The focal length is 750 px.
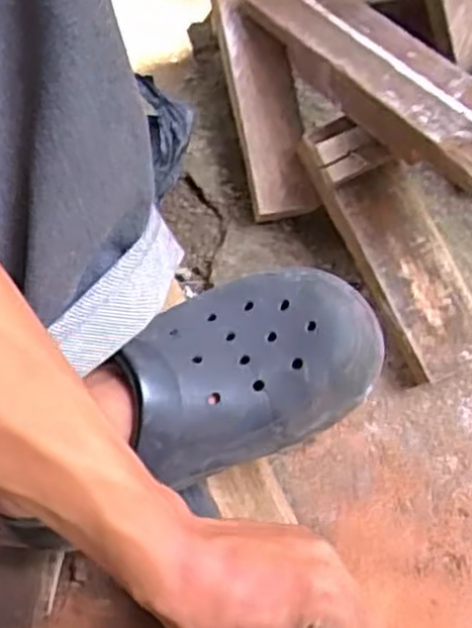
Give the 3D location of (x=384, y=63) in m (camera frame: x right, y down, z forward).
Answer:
(0.107, -0.181, 0.557)

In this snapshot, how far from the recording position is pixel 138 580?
0.324 m

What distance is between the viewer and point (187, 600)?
0.332 meters

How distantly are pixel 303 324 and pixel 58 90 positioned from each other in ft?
0.704

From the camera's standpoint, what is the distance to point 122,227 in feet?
1.180

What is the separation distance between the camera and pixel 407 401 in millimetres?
614

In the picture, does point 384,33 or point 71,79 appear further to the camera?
point 384,33

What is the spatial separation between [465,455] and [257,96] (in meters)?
0.346

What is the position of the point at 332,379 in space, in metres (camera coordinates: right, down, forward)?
(0.057, 0.039, 0.441)

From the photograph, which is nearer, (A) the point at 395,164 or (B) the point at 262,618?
(B) the point at 262,618

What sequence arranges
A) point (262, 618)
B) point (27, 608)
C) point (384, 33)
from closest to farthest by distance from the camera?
1. point (262, 618)
2. point (27, 608)
3. point (384, 33)

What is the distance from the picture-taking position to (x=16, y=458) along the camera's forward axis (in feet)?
0.897

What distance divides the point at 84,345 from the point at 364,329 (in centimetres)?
17.5

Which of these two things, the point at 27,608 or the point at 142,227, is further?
the point at 27,608

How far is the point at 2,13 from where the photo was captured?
0.925 ft

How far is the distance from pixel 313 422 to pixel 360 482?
15.3 cm

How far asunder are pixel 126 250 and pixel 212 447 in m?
0.142

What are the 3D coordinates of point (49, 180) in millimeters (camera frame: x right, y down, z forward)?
(-76, -54, 304)

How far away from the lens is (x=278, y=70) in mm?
637

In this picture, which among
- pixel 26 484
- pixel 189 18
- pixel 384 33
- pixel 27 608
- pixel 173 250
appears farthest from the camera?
pixel 189 18

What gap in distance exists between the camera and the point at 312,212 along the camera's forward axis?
64.8cm

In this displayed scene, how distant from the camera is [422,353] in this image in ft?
1.930

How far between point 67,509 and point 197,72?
526 mm
